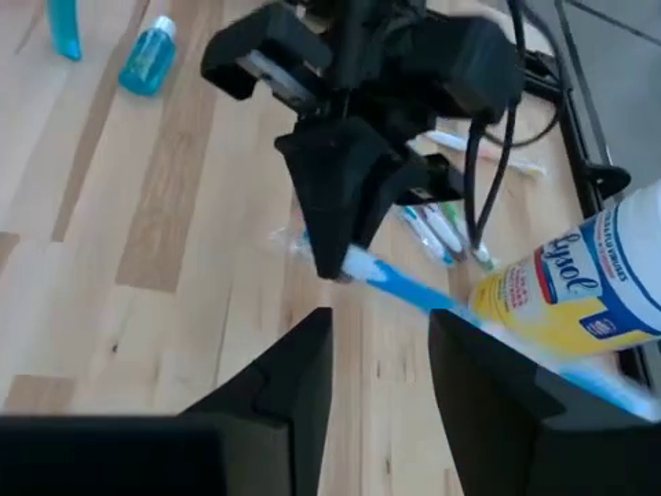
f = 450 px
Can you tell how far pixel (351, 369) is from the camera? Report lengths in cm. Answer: 38.9 cm.
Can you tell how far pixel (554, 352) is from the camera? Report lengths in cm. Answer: 38.0 cm.
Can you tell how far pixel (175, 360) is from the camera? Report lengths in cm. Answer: 34.2 cm.
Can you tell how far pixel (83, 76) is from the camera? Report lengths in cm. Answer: 41.8 cm.
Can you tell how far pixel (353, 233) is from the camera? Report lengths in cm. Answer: 23.6 cm.
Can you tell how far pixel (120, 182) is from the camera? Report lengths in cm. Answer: 38.7 cm.
